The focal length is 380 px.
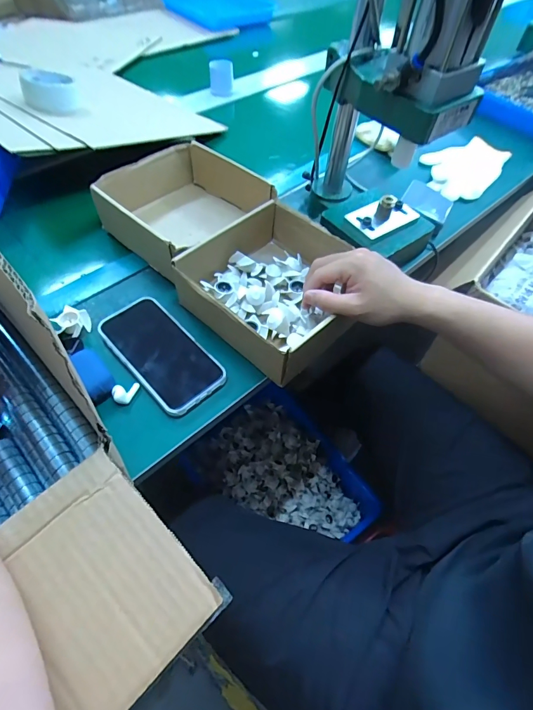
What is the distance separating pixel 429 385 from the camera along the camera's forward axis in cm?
66.0

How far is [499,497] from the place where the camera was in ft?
1.646

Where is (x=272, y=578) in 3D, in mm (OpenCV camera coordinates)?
(7, 269, 464)

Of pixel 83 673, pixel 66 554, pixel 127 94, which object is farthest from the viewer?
pixel 127 94

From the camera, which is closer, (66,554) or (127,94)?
(66,554)

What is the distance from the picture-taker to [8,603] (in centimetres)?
20.9

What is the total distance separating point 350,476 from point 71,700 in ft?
2.809

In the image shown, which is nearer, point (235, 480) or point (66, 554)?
point (66, 554)

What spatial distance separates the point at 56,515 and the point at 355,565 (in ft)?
1.196

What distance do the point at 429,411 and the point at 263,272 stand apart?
351 millimetres

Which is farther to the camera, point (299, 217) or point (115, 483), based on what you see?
point (299, 217)

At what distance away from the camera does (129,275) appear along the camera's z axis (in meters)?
0.550

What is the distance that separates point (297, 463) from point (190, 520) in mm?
518

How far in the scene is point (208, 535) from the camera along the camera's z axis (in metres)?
0.493

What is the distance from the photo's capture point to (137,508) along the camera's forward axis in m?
0.277

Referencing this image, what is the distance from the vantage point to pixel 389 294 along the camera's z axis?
0.406 meters

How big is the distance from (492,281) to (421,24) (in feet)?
1.484

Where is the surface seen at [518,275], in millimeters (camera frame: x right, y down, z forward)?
(464, -146, 708)

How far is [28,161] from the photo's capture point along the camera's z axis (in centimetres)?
58.9

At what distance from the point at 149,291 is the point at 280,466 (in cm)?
60.7

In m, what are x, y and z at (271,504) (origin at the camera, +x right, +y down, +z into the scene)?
(0.013, 0.368, 0.948)

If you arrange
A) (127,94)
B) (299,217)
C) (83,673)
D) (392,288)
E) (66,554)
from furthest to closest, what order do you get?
(127,94), (299,217), (392,288), (66,554), (83,673)

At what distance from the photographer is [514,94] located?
38.37 inches
